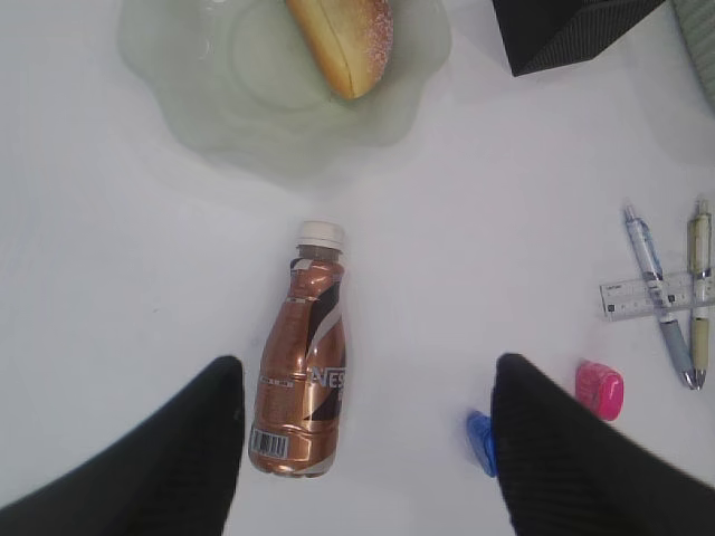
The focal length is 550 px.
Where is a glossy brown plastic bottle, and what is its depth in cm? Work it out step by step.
Location: (304, 370)
Edges: (287, 475), (327, 223)
Span in pixels = √((327 − 287)² + (475 − 223)²) = 255 px
True span ≈ 16.2 cm
Depth = focal length × true span / span in pixels = 550 × 16.2 / 255 = 34.9 cm
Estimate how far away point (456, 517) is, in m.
0.405
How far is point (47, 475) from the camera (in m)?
0.379
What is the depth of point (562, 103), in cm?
44.3
